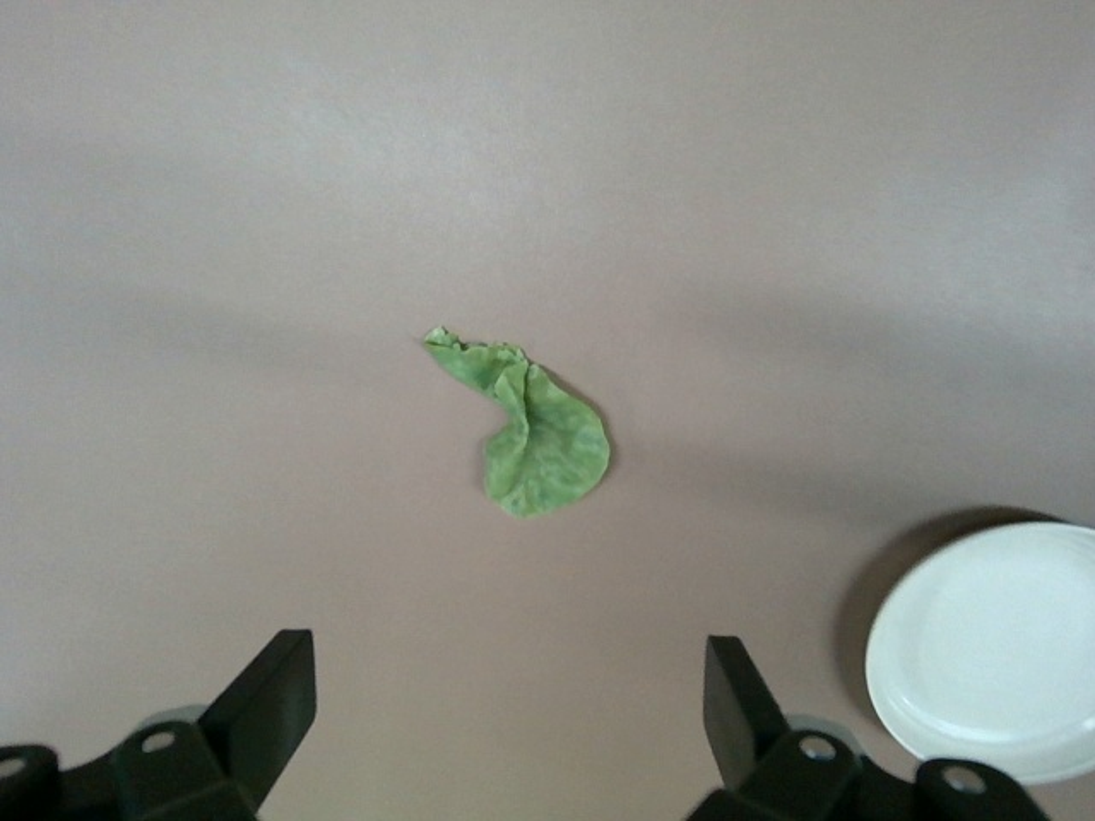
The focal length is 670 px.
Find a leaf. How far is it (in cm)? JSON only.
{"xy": [534, 442], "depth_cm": 45.3}
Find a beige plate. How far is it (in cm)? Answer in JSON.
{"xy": [1001, 650], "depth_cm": 45.2}
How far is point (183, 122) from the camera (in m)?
0.429
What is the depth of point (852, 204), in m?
0.400
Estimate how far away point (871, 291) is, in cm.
41.2
